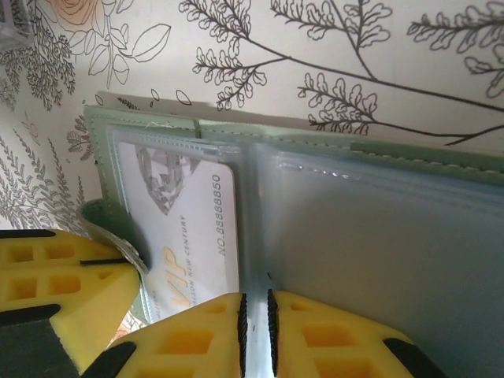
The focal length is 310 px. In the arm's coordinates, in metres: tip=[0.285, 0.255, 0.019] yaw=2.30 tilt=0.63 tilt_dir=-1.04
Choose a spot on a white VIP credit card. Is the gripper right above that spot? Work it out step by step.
White VIP credit card: pixel (179, 196)
Where the gripper would land: (260, 304)
Error right in the picture ~ -0.029 m
Error up in the picture ~ 0.030 m
Picture right, in the arm's axes = (cos(yaw), sin(yaw)) = (cos(2.30), sin(2.30)) = (-0.666, 0.746)
Picture up, in the arm's axes = (-sin(yaw), cos(yaw)) = (-0.746, -0.666)
Move = error right * picture right + error up * picture up = -0.029 * (-0.666, 0.746) + 0.030 * (-0.746, -0.666) = (-0.003, -0.042) m
Goal = tip + move = (0.285, 0.255) + (-0.003, -0.042) = (0.282, 0.213) m
Length of the move = sqrt((-0.003)**2 + (-0.042)**2) = 0.042 m
Lined up (within 0.02 m)? 0.042 >= 0.02, so no
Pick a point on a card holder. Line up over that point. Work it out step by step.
Card holder: pixel (382, 231)
Where the gripper would land: (260, 304)
Error right in the picture ~ 0.032 m
Error up in the picture ~ 0.033 m
Picture right, in the arm's axes = (cos(yaw), sin(yaw)) = (cos(2.30), sin(2.30)) = (-0.666, 0.746)
Picture up, in the arm's axes = (-sin(yaw), cos(yaw)) = (-0.746, -0.666)
Move = error right * picture right + error up * picture up = 0.032 * (-0.666, 0.746) + 0.033 * (-0.746, -0.666) = (-0.046, 0.002) m
Goal = tip + move = (0.285, 0.255) + (-0.046, 0.002) = (0.239, 0.257) m
Length of the move = sqrt((-0.046)**2 + 0.002**2) = 0.046 m
Lined up before moving (within 0.02 m)? 0.046 >= 0.02, so no
